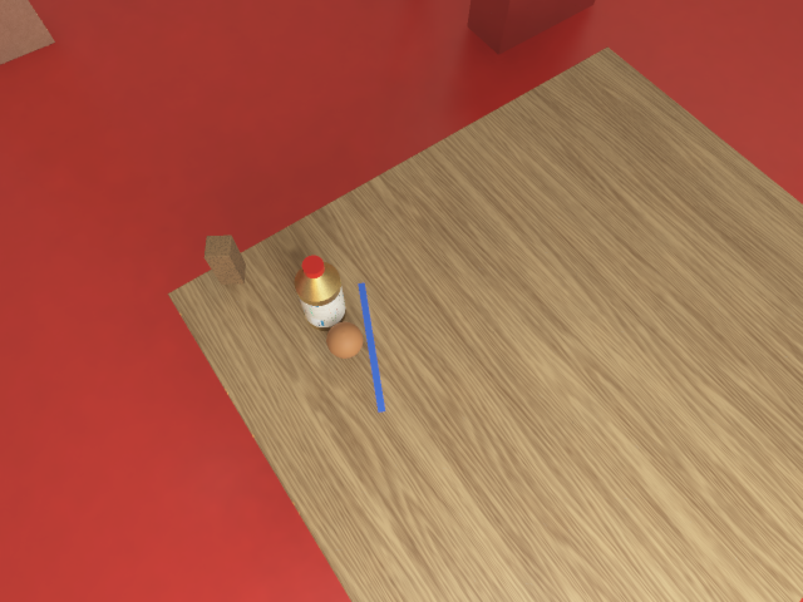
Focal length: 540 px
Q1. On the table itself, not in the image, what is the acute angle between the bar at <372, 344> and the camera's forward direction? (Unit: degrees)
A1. 12°

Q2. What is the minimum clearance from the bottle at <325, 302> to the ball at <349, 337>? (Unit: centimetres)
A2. 0.8 cm

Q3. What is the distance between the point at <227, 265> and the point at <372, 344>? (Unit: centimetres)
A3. 25.9 cm

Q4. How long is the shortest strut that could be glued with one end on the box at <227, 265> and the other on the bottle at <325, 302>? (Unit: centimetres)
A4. 11.5 cm

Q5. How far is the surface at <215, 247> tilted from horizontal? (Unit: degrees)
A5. 0°

